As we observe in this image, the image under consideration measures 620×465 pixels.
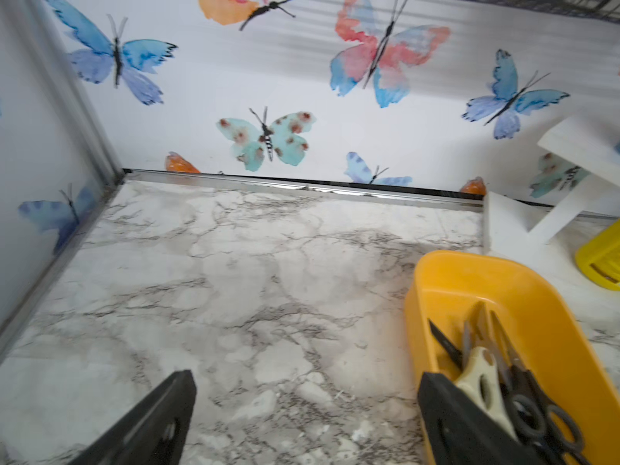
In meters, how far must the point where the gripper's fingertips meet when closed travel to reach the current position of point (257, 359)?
0.20

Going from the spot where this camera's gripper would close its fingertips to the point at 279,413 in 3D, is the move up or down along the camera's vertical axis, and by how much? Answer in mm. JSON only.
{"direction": "down", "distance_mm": 110}

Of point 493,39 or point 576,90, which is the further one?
point 576,90

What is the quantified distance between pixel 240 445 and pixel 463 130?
48.4 centimetres

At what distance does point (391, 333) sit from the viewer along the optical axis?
308 millimetres

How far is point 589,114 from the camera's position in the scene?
37.0 centimetres

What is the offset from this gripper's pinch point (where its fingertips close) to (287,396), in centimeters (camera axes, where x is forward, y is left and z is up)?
(16.1, 2.0, -10.0)

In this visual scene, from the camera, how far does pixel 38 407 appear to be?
0.736ft

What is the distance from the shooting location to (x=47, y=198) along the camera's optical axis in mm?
364

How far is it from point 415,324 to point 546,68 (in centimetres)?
36.2

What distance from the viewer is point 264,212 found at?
0.41m

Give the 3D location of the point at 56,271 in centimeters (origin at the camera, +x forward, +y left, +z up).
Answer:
(30.2, 30.1, -4.4)

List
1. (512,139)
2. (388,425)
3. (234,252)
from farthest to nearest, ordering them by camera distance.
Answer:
(512,139), (234,252), (388,425)

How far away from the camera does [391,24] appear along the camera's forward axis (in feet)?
1.04

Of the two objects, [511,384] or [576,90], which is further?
[576,90]

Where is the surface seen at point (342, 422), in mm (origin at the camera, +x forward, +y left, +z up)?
(247, -31, -170)

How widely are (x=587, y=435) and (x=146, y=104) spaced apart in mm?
611

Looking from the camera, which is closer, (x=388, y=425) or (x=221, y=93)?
(x=388, y=425)

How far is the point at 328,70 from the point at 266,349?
337 millimetres

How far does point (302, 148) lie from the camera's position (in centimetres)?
44.2

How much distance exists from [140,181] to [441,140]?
1.607 ft

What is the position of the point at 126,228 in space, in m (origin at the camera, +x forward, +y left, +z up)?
(0.352, 0.252, 0.005)

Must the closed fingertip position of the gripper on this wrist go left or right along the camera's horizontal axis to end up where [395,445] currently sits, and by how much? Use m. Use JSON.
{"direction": "right", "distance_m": 0.081}

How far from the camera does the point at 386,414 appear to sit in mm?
256

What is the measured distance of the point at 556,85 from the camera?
366 millimetres

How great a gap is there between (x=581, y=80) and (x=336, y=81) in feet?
1.08

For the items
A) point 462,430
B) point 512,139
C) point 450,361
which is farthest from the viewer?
point 512,139
